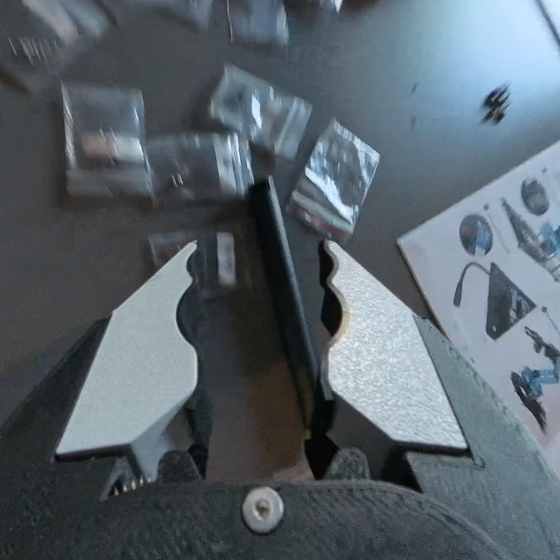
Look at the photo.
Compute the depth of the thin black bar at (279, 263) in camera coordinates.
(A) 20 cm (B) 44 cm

(A) 20 cm

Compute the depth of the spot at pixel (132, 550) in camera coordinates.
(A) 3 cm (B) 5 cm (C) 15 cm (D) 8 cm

(B) 5 cm

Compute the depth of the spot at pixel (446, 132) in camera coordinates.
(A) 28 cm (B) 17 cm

(A) 28 cm

